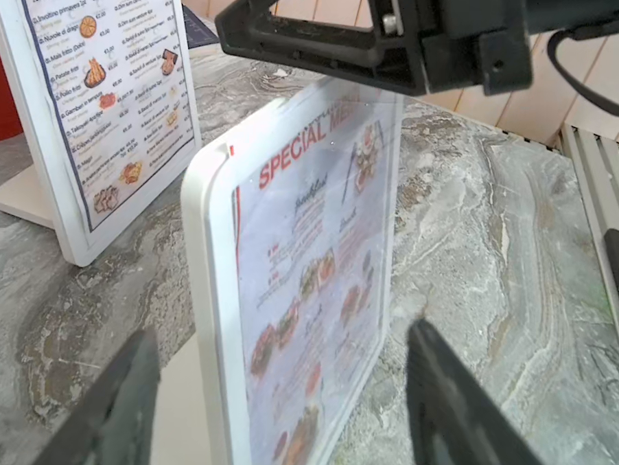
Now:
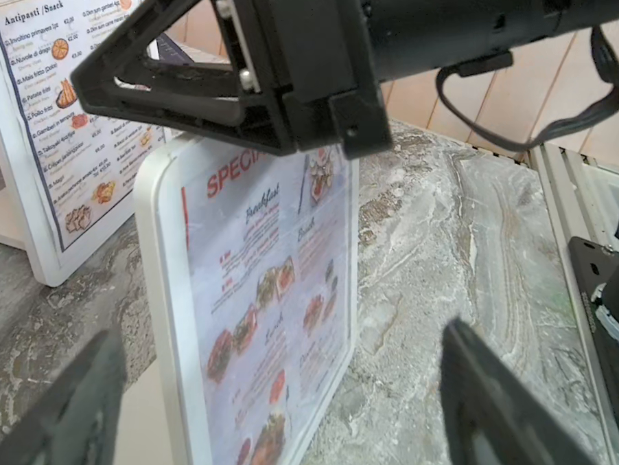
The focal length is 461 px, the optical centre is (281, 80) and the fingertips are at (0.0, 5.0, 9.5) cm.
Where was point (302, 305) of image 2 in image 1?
[340, 297]
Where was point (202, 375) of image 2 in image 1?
[245, 369]
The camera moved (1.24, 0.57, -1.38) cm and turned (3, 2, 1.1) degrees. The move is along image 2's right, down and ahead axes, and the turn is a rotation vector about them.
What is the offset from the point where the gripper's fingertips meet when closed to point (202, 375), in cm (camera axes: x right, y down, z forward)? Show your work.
Match in image 1: (245, 369)
Lens distortion: small
Corrected for the turn = (245, 369) rotated by (-3, -2, -1.1) degrees = (233, 406)
Disparity in x = 233 - 202 = 31 px
Pixels from centre = 233 - 281 = -48 px
Depth = (focal length * move right - pixels from centre * move ahead) / disparity = (461 * 1.24 - (-48) * (-1.38)) / 31 = (571.64 - 66.24) / 31 = 505.4 / 31 = 16.3 cm
Right of the camera ≈ -2.8 cm
Down from the camera ≈ 9.7 cm
Offset = (right, down, depth) - fingertips = (-2.8, 9.7, 16.3) - (0.0, 5.0, 9.5) = (-2.8, 4.7, 6.8) cm
Between the fingers? no
